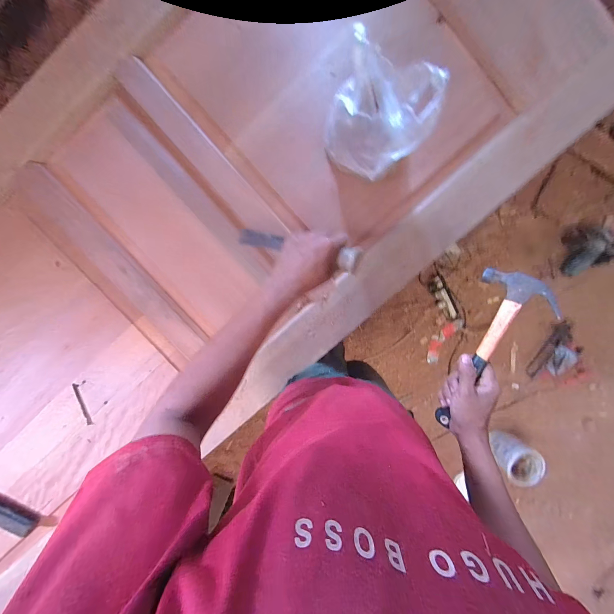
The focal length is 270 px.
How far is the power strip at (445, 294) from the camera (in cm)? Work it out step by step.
Edge pixels: (433, 277), (454, 319)
Real size ~ 23.7 cm
Size in the image = sqrt((454 - 433)**2 + (319 - 277)**2) = 47 px
Depth = focal length * real size / size in the image = 270 * 23.7 / 47 = 136.1 cm
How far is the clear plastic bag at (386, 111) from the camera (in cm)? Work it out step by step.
Edge pixels: (366, 29), (329, 160)
Real size ~ 24.2 cm
Size in the image = sqrt((366 - 329)**2 + (160 - 29)**2) = 136 px
Depth = focal length * real size / size in the image = 270 * 24.2 / 136 = 48.0 cm
